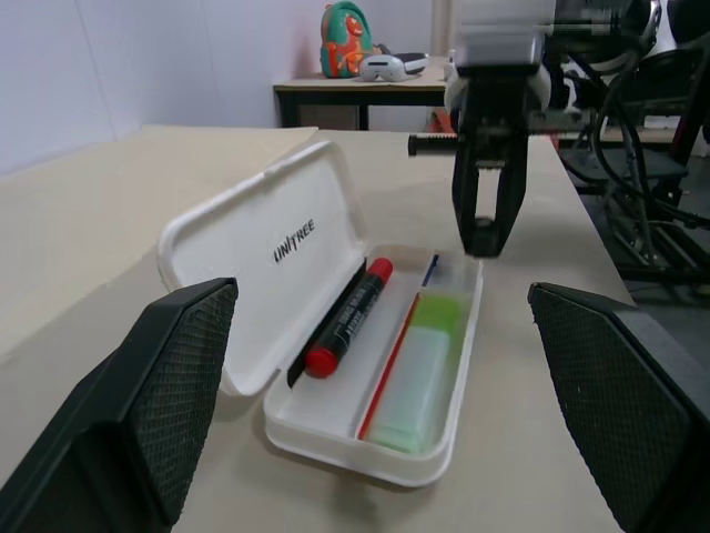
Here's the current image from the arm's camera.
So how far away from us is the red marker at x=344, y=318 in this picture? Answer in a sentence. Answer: The depth is 10.4 in.
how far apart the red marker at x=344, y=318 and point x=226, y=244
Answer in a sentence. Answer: I get 3.5 in.
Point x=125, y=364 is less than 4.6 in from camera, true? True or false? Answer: True
